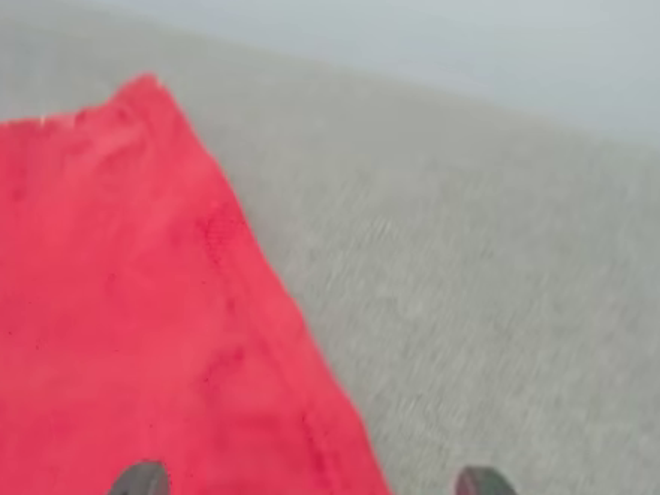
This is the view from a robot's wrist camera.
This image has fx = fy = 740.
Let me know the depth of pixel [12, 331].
0.256 metres
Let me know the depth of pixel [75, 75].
0.370 metres
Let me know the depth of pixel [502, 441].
0.236 metres
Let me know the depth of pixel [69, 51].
0.386 metres
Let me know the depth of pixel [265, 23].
0.655 metres
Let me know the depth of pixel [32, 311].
0.263 metres
